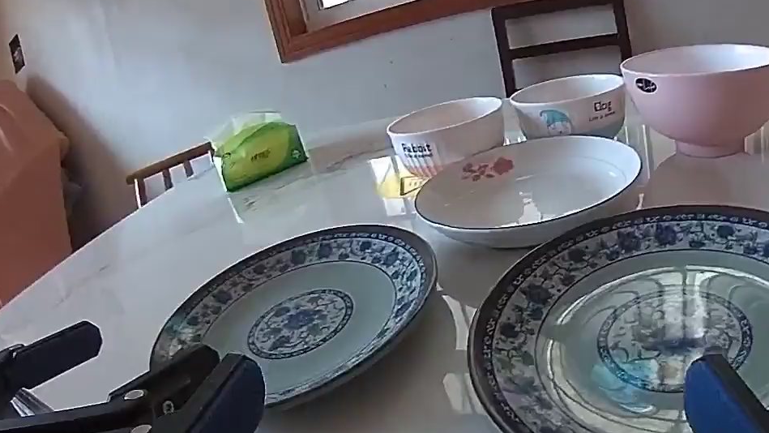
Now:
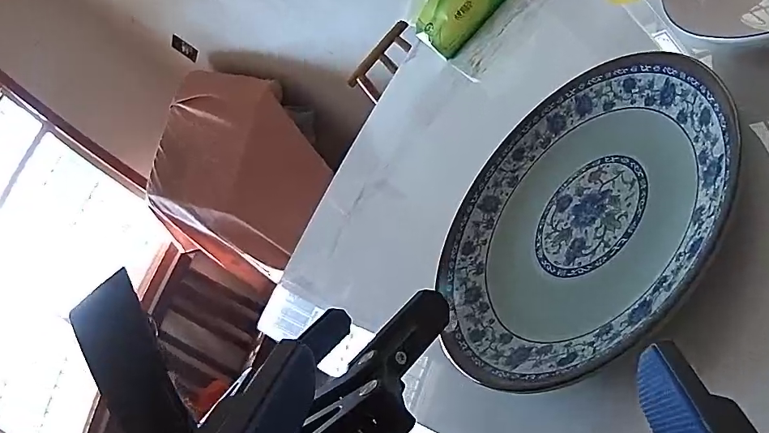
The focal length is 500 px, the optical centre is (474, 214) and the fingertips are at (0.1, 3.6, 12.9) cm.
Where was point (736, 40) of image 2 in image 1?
[457, 230]
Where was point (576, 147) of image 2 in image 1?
[307, 278]
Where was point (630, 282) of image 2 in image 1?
[316, 367]
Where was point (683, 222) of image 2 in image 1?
[370, 336]
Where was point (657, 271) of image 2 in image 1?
[340, 362]
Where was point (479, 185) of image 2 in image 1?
[218, 280]
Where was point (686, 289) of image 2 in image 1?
[353, 371]
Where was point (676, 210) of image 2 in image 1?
[367, 329]
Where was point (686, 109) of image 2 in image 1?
[401, 269]
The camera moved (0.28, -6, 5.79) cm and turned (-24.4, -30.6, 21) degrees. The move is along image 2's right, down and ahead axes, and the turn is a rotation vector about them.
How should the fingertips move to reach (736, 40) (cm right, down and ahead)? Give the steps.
Match in image 1: (457, 230)
Lens distortion: too large to triangulate
Depth by eye ~ 20.1 cm
Right of the camera ~ 12.3 cm
Down from the camera ~ -8.1 cm
Offset = (right, down, depth) - fingertips = (12.3, -8.1, 20.1) - (0.1, 3.6, 12.9) = (12.2, -11.7, 7.2) cm
Between the fingers? no
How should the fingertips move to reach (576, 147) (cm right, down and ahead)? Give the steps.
Match in image 1: (307, 278)
Lens distortion: too large to triangulate
Depth by eye ~ 29.7 cm
Right of the camera ~ 6.2 cm
Down from the camera ~ -4.1 cm
Offset = (right, down, depth) - fingertips = (6.2, -4.1, 29.7) - (0.1, 3.6, 12.9) = (6.1, -7.7, 16.8) cm
Between the fingers? no
